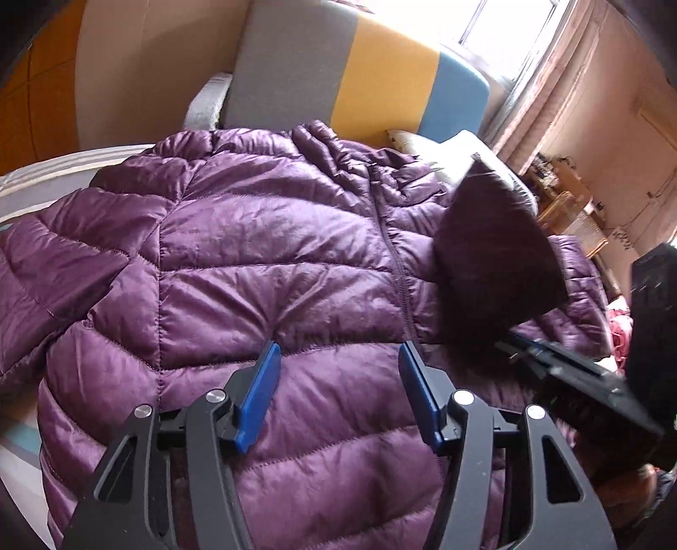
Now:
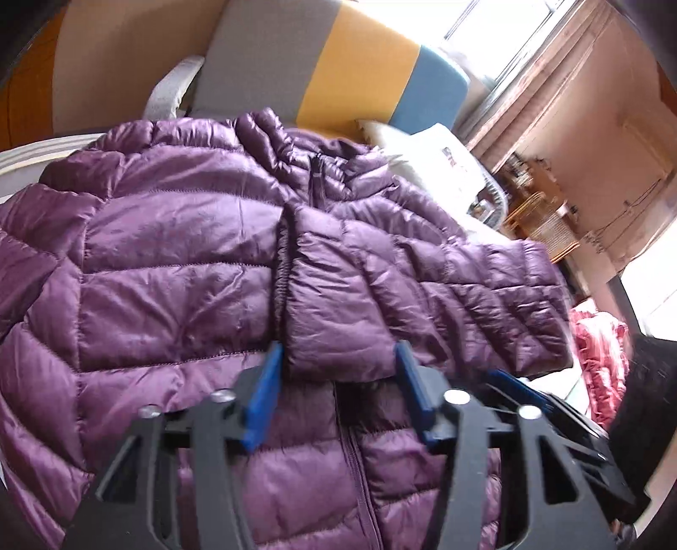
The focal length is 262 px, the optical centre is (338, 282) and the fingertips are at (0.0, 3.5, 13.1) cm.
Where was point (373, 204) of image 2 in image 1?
[427, 209]
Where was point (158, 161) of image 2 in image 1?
[226, 167]
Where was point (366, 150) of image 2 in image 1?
[411, 159]
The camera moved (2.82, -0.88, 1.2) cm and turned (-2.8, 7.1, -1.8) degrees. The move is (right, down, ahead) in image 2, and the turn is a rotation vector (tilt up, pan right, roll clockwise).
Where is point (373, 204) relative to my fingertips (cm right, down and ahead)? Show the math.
In image 1: (427, 209)
Lens distortion: too large to triangulate
Estimated depth ≈ 23.8 cm
Right of the camera ≈ 3.4 cm
Down from the camera ≈ -7.4 cm
Offset = (right, down, depth) − fingertips = (3.4, -7.4, 23.8) − (0.0, 3.5, 13.1) = (3.4, -10.9, 10.7) cm
Between the fingers? no
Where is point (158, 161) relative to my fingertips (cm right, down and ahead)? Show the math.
In image 1: (226, 167)
Lens distortion: too large to triangulate
Estimated depth ≈ 13.6 cm
Right of the camera ≈ -12.6 cm
Down from the camera ≈ -8.5 cm
Offset = (right, down, depth) − fingertips = (-12.6, -8.5, 13.6) − (0.0, 3.5, 13.1) = (-12.6, -12.0, 0.5) cm
Between the fingers? no
